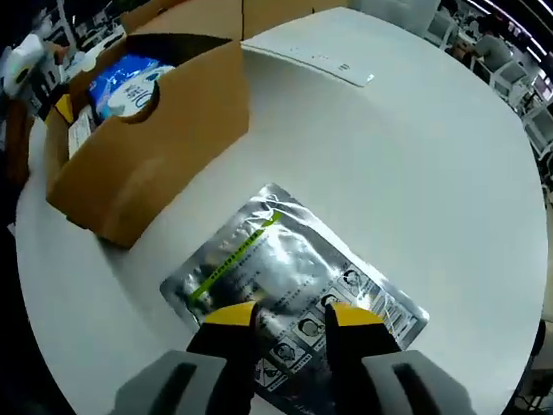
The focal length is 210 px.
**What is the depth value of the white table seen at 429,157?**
Around 17.7 cm

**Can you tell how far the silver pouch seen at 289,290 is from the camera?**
Around 13.0 cm

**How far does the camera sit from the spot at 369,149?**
Around 17.9 cm

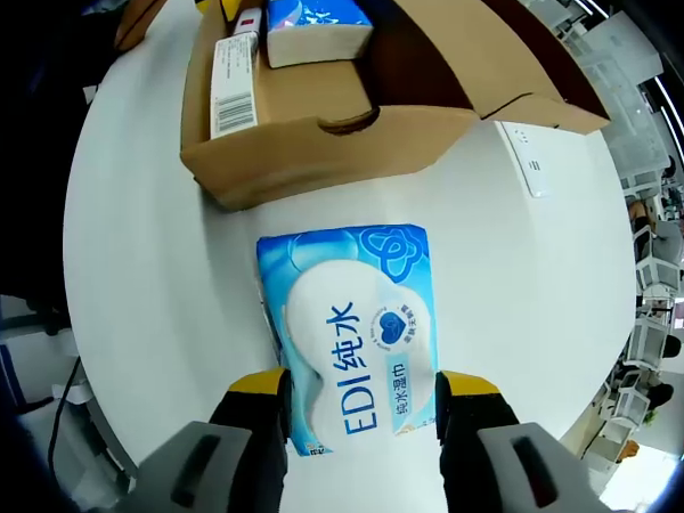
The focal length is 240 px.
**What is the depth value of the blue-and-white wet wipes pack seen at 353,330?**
Around 11.1 cm

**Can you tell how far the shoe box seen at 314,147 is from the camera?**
Around 11.0 cm

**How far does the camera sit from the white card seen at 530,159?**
Around 22.0 cm

